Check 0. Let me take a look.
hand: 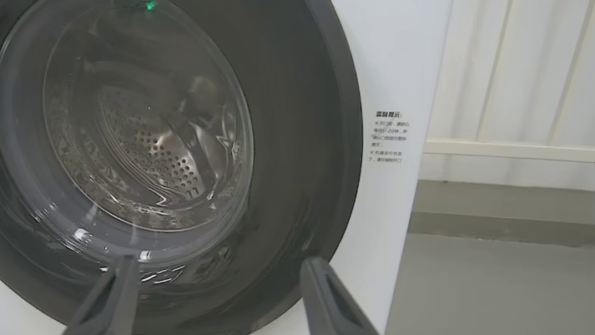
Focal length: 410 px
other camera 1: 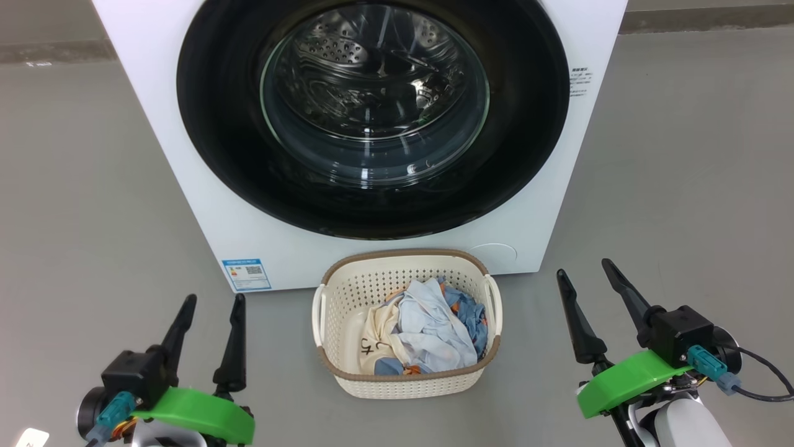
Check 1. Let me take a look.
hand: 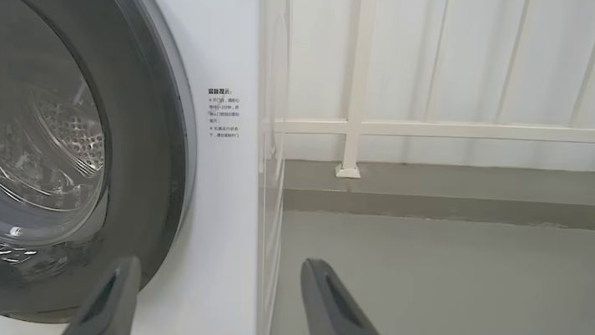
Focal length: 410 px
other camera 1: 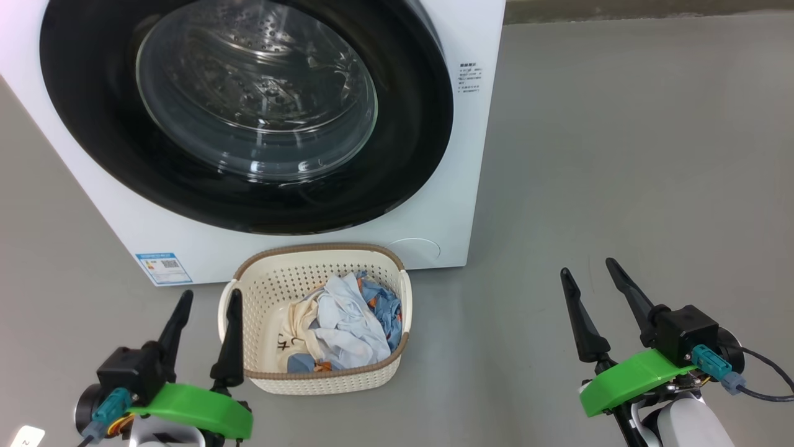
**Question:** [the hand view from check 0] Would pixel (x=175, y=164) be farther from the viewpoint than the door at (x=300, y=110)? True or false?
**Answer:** True.

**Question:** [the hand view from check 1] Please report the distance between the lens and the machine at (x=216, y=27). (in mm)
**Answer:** 352 millimetres.

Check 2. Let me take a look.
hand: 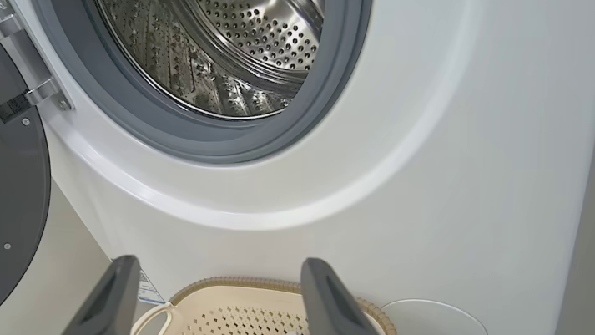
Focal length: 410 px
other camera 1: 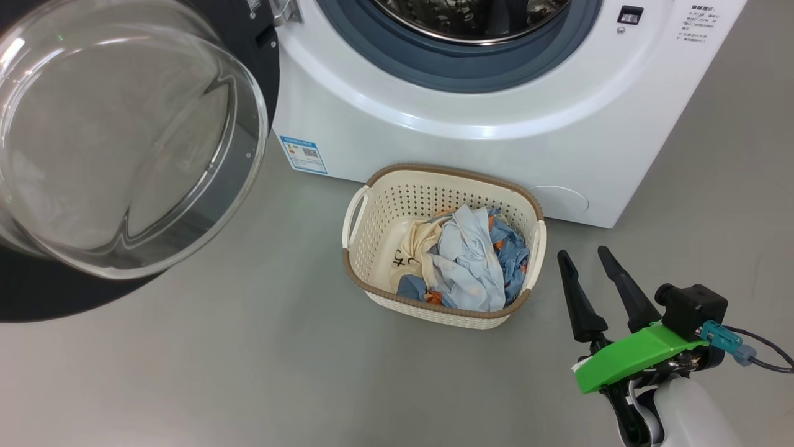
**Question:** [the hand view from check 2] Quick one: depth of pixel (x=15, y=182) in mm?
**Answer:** 403 millimetres.

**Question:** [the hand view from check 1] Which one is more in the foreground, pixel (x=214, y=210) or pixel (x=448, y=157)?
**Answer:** Pixel (x=214, y=210).

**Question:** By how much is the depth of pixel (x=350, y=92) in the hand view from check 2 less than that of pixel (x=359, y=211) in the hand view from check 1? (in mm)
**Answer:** 867 millimetres.

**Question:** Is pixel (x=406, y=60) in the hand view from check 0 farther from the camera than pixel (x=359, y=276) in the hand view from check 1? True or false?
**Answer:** False.

